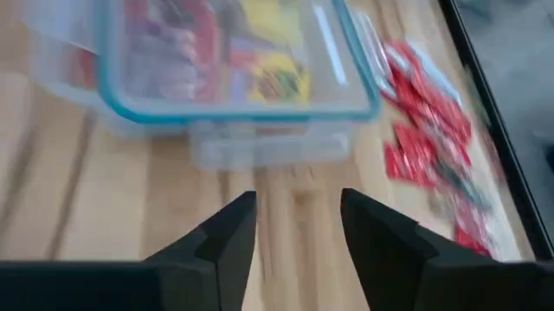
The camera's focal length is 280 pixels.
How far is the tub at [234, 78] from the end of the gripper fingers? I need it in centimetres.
About 22.2 centimetres

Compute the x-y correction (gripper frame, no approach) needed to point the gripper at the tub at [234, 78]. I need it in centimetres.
Left 5.6 centimetres / up 2.8 centimetres

